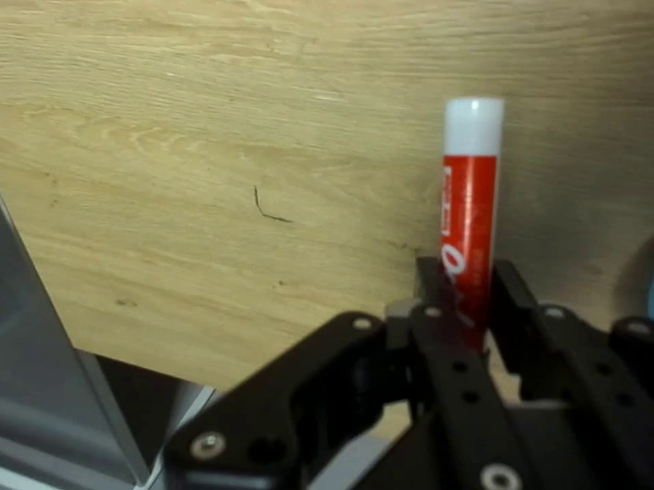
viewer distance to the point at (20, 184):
504 mm
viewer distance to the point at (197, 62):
351 mm
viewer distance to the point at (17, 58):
412 mm
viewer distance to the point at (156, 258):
496 mm
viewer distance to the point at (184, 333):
552 mm
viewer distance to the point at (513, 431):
77 mm
